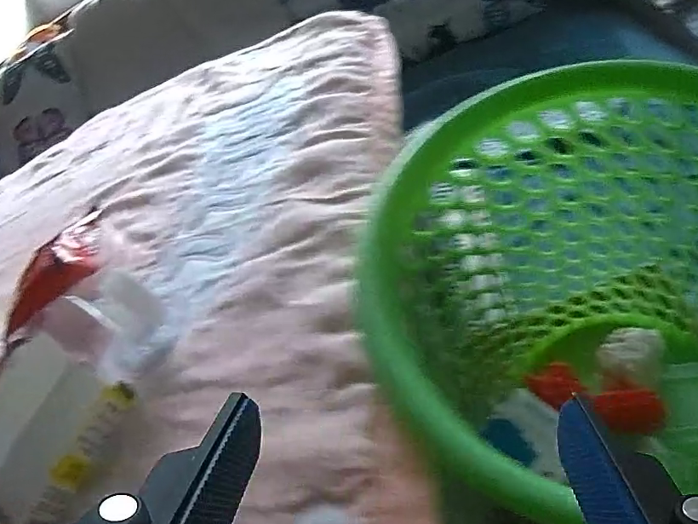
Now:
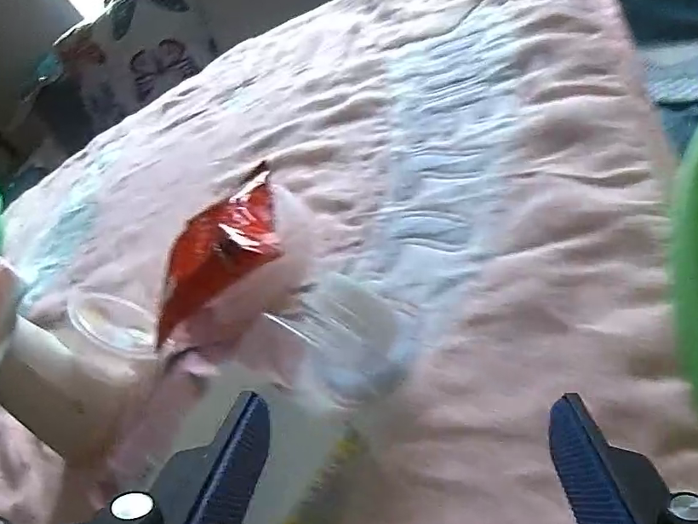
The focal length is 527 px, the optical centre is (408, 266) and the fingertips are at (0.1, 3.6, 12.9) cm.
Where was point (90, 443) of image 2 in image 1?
out of view
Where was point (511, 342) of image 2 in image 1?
[243, 319]
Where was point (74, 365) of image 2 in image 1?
out of view
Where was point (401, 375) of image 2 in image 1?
[168, 351]
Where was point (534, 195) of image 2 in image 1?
[279, 215]
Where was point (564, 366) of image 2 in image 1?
[275, 331]
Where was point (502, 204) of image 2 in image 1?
[257, 225]
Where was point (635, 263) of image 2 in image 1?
[337, 254]
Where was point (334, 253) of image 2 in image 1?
[137, 270]
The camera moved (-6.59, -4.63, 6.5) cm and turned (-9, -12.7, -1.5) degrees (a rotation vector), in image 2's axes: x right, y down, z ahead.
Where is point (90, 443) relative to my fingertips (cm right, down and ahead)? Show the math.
Same point in image 1: out of view, so can't triangulate
Estimated depth ≈ 27.1 cm
Right of the camera ≈ -19.9 cm
Down from the camera ≈ 11.0 cm
Offset = (right, down, depth) - fingertips = (-19.9, 11.0, 27.1) - (0.1, 3.6, 12.9) = (-20.0, 7.4, 14.2) cm
Between the fingers? no
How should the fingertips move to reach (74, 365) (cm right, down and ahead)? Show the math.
Same point in image 1: out of view, so can't triangulate
Estimated depth ≈ 26.8 cm
Right of the camera ≈ -20.3 cm
Down from the camera ≈ 6.0 cm
Offset = (right, down, depth) - fingertips = (-20.3, 6.0, 26.8) - (0.1, 3.6, 12.9) = (-20.4, 2.4, 13.9) cm
Between the fingers? no
